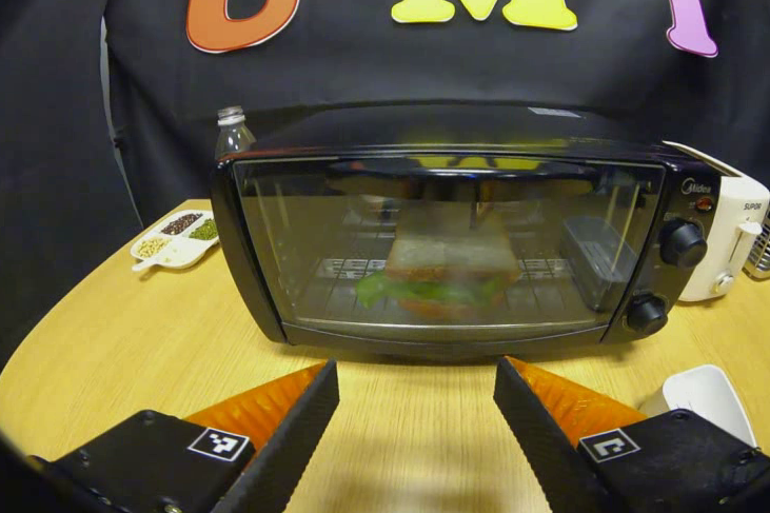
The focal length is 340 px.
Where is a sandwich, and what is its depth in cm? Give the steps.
Location: (452, 267)
Endpoints: (386, 260), (517, 260)
Apparent span = 517 − 386 = 131 px
Real span ≈ 7.7 cm
Distance = focal length × real span / apparent span = 340 × 7.7 / 131 = 20.0 cm
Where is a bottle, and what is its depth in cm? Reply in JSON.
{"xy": [237, 140], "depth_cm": 29.0}
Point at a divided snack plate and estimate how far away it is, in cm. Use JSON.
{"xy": [180, 253], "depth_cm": 36.0}
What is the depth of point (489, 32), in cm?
46.9
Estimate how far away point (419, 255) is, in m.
0.191
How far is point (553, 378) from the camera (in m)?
0.120
